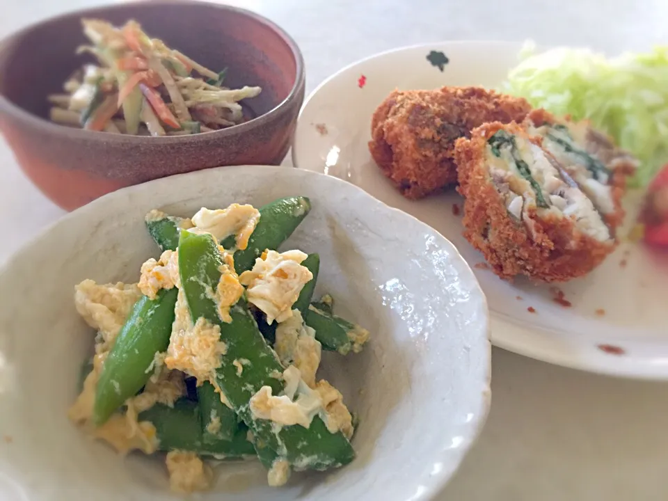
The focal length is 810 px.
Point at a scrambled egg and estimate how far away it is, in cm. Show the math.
Position in the image: (303, 404)
Endpoints: (252, 396), (350, 414)
Apparent span = √((350 − 252)² + (414 − 396)²) = 100 px
Physical span ≈ 2.7 cm
Distance = focal length × physical span ÷ apparent span = 810 × 2.7 ÷ 100 = 21.9 cm
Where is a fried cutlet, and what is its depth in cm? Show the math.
Position in the image: (433, 133)
Endpoints: (376, 162), (520, 98)
Apparent span = √((520 − 376)² + (162 − 98)²) = 158 px
Physical span ≈ 6.4 cm
Distance = focal length × physical span ÷ apparent span = 810 × 6.4 ÷ 158 = 32.8 cm
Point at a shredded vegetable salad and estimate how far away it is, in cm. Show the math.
Position in the image: (145, 88)
Endpoints: (72, 76), (253, 97)
Apparent span = √((253 − 72)² + (97 − 76)²) = 182 px
Physical span ≈ 6.2 cm
Distance = focal length × physical span ÷ apparent span = 810 × 6.2 ÷ 182 = 27.6 cm
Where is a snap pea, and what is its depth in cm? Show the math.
Position in the image: (258, 365)
Endpoints: (179, 242), (316, 467)
Apparent span = √((316 − 179)² + (467 − 242)²) = 263 px
Physical span ≈ 7.2 cm
Distance = focal length × physical span ÷ apparent span = 810 × 7.2 ÷ 263 = 22.2 cm
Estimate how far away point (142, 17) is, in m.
0.282
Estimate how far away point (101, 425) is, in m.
0.221
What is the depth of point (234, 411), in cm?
21.8
